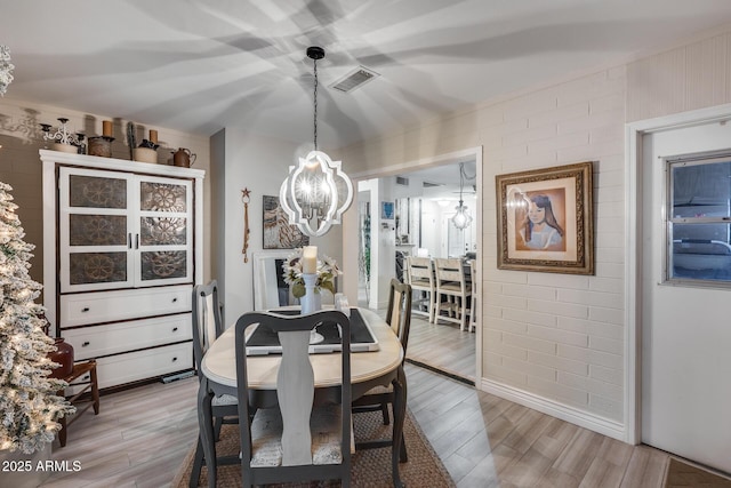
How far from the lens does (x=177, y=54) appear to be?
222cm

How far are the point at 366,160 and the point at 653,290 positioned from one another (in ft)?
9.71

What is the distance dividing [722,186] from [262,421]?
289cm

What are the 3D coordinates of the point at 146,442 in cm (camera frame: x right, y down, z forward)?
(-146, 132, 231)

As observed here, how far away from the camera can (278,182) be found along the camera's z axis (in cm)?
415

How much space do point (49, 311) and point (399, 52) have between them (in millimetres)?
3252

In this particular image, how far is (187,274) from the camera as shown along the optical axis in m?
3.41

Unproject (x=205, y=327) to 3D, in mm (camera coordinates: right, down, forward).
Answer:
(-977, 508, 2115)

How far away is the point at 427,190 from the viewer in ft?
25.3

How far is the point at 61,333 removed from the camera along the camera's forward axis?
278 cm

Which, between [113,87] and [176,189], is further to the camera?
[176,189]

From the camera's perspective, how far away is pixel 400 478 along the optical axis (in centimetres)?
191

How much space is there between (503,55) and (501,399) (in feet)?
8.56

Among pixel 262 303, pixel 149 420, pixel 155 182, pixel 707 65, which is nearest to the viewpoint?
pixel 707 65

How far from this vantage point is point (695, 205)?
83.7 inches

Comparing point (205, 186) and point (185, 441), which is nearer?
point (185, 441)

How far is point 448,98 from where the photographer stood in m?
2.95

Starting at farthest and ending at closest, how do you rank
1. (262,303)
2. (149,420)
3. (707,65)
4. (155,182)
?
(262,303)
(155,182)
(149,420)
(707,65)

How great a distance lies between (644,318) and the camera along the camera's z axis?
89.6 inches

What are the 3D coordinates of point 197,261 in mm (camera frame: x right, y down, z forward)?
(-1671, 170, 3447)

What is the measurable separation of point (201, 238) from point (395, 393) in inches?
104

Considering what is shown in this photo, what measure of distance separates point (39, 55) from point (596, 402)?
4.35 m
